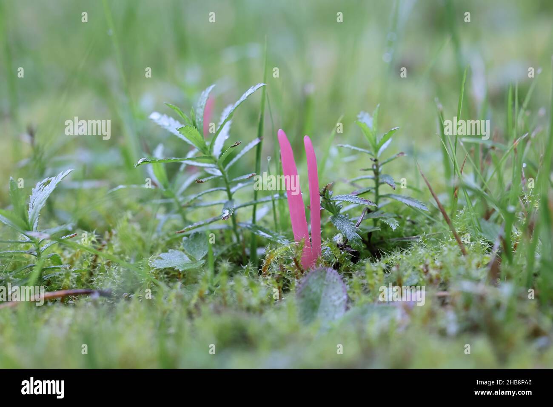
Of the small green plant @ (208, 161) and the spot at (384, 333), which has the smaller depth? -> the spot at (384, 333)
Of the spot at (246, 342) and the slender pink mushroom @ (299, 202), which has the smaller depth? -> the spot at (246, 342)
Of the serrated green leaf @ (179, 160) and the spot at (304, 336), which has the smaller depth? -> the spot at (304, 336)
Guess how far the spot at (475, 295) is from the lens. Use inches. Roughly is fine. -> 7 inches
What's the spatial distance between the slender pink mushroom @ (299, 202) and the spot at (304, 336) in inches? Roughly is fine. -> 2 inches
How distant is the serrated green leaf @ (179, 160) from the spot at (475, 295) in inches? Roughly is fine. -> 4 inches
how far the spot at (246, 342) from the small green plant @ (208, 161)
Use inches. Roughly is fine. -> 3 inches
